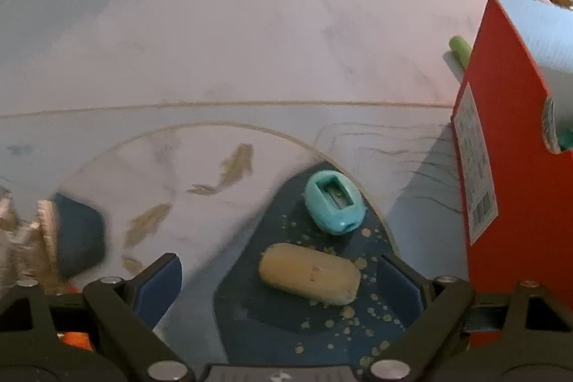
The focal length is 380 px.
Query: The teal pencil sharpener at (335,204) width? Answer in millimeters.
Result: 29
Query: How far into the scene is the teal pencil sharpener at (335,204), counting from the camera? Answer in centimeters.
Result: 20.5
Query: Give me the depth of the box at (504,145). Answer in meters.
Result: 0.164
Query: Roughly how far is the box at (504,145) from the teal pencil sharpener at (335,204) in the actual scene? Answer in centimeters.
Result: 9.6
